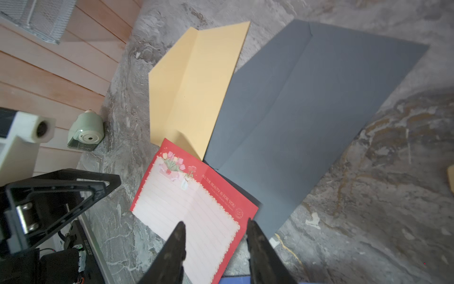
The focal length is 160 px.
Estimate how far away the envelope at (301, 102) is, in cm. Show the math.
Actual size ≈ 15.4 cm
Opposite edges: (250, 59), (349, 143)
Size in pixels = √((349 − 250)² + (143 − 59)²) = 130 px
Distance = focal length × actual size / size in pixels = 160 × 15.4 / 130 = 19.0 cm
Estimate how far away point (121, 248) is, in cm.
29.1
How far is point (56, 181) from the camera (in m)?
0.17
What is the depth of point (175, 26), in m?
0.35
